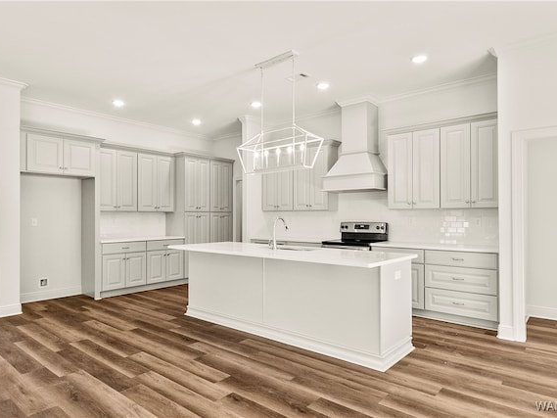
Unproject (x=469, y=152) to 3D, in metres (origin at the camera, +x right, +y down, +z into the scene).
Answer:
(2.28, -0.68, 4.59)

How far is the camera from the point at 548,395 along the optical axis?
8.75ft

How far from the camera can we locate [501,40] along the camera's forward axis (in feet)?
12.2

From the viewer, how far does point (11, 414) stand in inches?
93.5

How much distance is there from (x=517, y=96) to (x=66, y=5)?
13.7 ft

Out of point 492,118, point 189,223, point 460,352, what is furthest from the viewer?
point 189,223

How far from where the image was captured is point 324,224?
6.31 metres

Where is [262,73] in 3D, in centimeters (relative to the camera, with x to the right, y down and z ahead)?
(-19, -160, 449)

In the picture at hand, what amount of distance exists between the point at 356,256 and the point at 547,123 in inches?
87.8

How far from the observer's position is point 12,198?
15.3 ft

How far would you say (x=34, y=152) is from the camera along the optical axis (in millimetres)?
5055

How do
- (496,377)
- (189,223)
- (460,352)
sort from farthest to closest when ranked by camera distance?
1. (189,223)
2. (460,352)
3. (496,377)

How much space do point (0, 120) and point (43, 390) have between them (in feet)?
11.4

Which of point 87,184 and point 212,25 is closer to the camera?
point 212,25

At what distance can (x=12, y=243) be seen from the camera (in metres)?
4.67

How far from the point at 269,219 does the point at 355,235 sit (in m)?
1.85

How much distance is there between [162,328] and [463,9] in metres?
4.24

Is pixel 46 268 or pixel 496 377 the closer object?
pixel 496 377

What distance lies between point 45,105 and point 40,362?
3976 millimetres

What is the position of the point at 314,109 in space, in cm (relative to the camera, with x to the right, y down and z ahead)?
(57, -159, 605)

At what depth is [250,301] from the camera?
4126 millimetres

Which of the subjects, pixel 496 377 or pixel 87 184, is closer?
pixel 496 377

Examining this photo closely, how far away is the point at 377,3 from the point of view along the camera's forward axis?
9.97 feet
